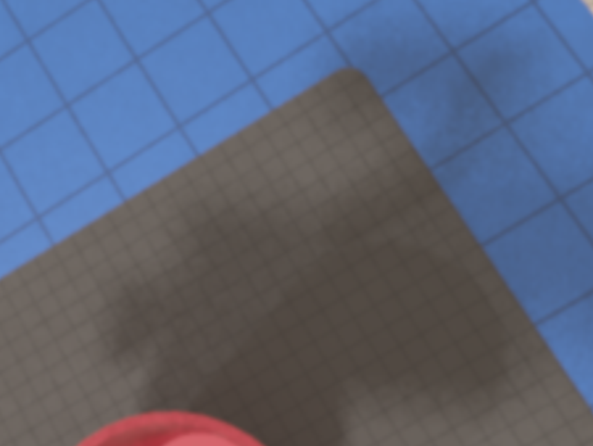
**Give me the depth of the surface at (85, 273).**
25.9 cm

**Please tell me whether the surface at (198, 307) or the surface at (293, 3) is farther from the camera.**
the surface at (293, 3)

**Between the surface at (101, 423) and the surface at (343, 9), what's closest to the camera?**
the surface at (101, 423)

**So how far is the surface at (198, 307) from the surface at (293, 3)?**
14.9 cm

